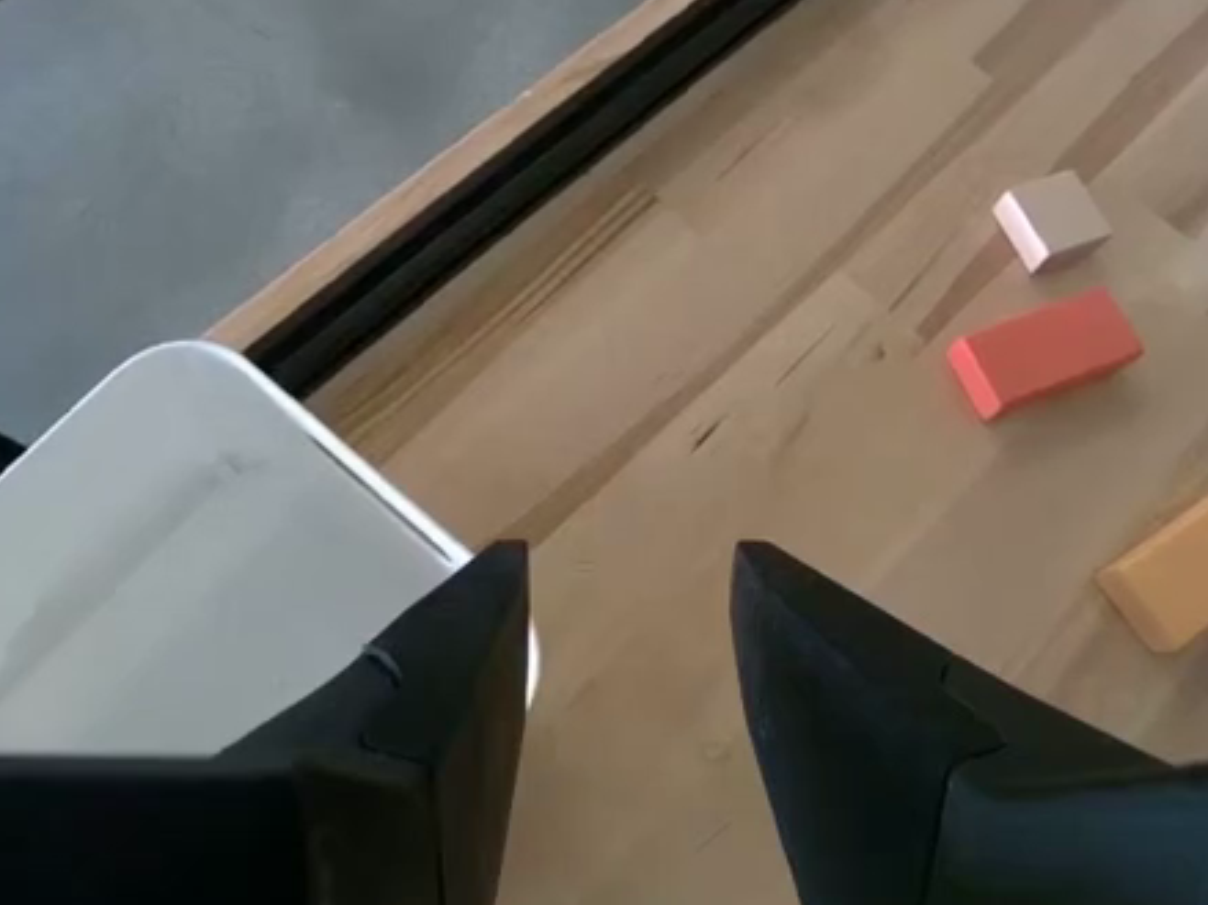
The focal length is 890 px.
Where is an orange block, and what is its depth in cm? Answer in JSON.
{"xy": [1066, 342], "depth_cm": 31.6}
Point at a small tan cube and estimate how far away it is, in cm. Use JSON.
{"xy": [1047, 213], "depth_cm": 33.5}
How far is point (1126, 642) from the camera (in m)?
0.297
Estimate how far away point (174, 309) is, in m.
1.270
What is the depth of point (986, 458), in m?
0.317
